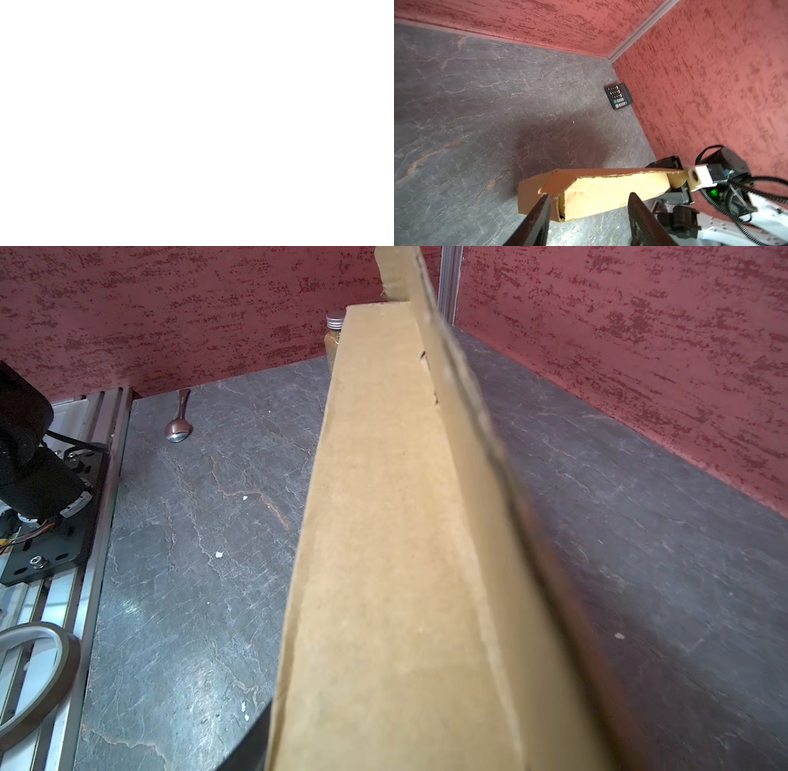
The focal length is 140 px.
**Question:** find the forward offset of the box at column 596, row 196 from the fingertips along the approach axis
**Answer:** 65 mm more.

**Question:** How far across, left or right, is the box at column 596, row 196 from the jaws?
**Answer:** Should be 12 mm to the right.

